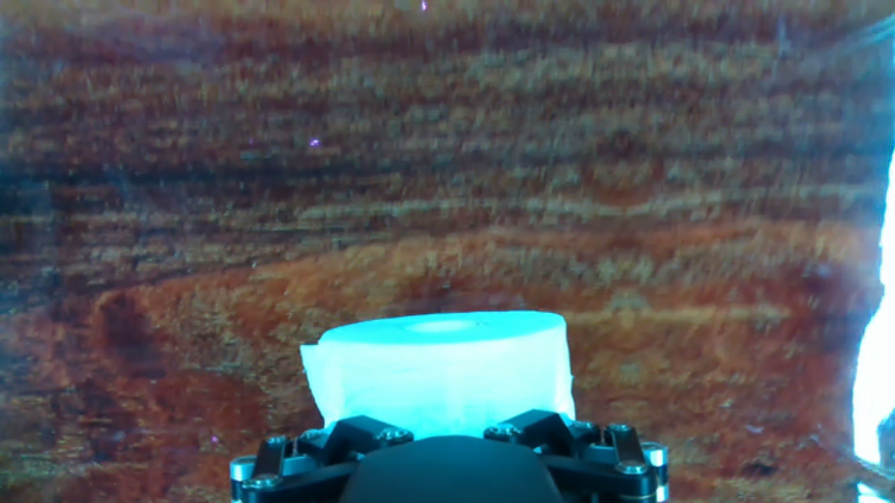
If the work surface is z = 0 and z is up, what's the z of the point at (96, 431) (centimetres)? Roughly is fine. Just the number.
0
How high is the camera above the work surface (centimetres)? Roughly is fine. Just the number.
37
